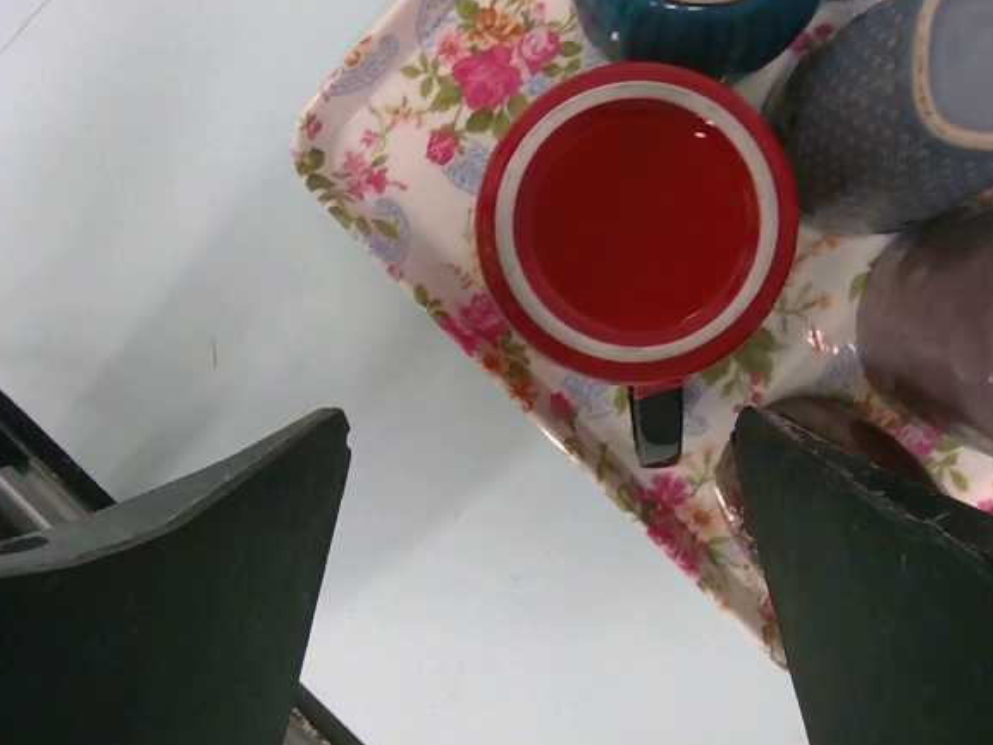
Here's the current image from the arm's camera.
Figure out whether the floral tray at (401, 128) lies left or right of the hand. left
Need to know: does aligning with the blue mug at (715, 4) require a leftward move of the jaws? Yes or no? no
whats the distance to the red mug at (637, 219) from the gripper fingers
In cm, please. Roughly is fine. about 6 cm
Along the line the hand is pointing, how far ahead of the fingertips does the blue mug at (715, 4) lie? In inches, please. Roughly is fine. about 4 in
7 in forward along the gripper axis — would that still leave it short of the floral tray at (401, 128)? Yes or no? no
